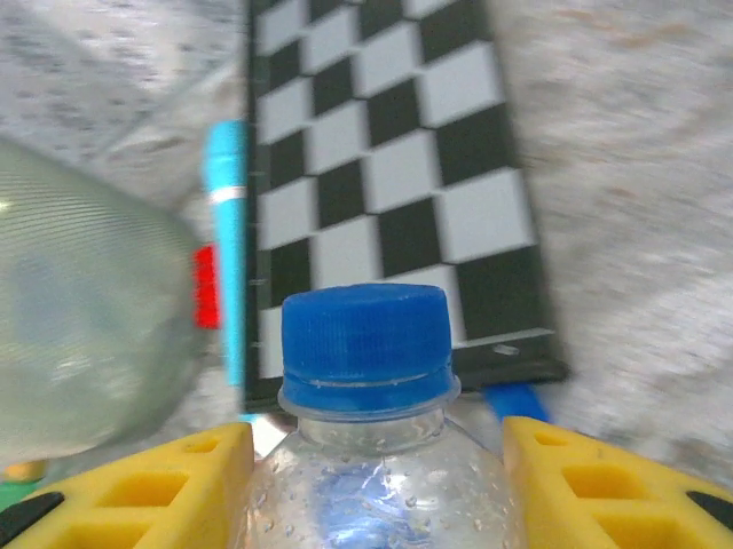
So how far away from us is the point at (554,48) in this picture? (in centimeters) 26.1 centimeters or so.
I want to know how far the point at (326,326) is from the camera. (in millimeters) Its depth is about 74 millimeters.
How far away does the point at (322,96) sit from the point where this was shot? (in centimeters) The depth is 29.3 centimeters.
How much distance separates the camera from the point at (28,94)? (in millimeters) About 475 millimeters.
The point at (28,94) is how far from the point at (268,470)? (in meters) That's roughly 0.572 meters.
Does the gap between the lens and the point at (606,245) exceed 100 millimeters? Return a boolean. true
